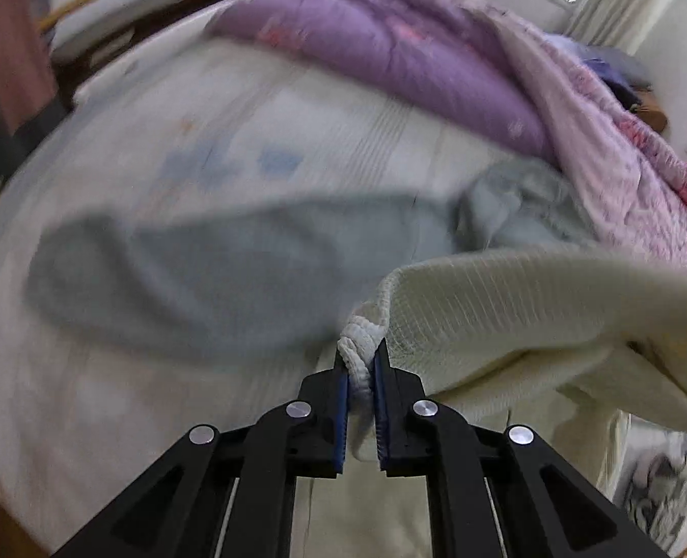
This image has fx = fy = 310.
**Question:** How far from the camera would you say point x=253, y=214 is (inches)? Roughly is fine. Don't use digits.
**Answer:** Thirteen inches

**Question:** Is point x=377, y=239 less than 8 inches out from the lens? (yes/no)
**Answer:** No

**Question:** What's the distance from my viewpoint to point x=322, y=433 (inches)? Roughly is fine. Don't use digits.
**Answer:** Three inches

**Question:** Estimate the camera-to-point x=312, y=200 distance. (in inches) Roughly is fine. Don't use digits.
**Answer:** Fourteen inches

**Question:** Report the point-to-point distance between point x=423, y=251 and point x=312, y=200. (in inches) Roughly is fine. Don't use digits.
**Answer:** Six inches

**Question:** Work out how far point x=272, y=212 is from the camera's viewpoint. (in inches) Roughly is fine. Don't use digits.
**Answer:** Thirteen inches

